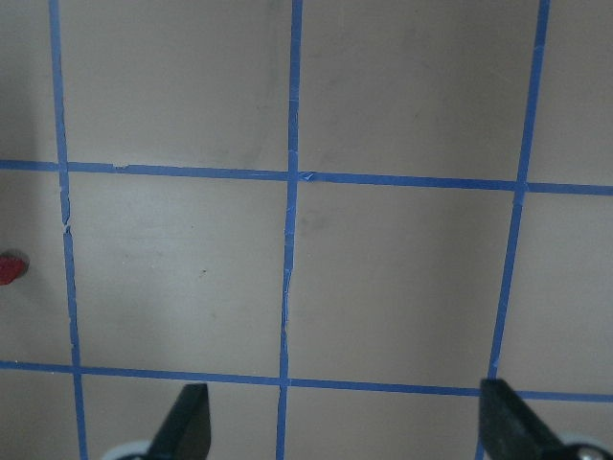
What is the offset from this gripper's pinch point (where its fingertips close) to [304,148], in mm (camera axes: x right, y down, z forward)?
(-16, -144, 300)

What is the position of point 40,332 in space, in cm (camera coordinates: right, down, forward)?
(-30.9, 11.6, 51.2)

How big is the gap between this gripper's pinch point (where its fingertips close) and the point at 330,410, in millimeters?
394

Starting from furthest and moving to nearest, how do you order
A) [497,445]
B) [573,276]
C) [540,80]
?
[573,276] > [540,80] > [497,445]

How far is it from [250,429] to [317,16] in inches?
18.29

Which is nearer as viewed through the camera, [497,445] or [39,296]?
[497,445]

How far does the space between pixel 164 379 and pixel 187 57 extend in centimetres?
36.0

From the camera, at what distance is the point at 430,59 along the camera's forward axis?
43.9 cm

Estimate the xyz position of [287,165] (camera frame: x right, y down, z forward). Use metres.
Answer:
(-0.021, -0.069, 0.465)

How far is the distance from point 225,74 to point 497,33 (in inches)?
10.65

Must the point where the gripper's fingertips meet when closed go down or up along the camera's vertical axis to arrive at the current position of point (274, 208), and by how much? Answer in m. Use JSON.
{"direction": "up", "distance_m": 0.082}

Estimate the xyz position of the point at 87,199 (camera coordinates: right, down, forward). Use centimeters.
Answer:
(-23.7, -3.4, 47.9)

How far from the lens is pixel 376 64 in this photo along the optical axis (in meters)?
0.441

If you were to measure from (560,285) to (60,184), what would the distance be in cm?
55.1

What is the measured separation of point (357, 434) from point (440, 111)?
37.9cm

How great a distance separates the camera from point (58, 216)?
483mm

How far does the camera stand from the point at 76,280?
1.635 ft

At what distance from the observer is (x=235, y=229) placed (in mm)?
481

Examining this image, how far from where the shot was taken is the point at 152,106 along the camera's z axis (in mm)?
456

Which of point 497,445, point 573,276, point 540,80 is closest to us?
point 497,445

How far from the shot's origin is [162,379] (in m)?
0.522

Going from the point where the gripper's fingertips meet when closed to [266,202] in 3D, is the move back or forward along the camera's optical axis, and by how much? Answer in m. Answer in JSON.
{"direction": "forward", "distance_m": 0.313}

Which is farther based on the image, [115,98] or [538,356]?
[538,356]

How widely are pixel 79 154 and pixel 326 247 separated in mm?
279

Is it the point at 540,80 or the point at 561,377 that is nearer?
the point at 540,80

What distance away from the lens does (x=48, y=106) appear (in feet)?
1.507

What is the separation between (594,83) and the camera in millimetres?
438
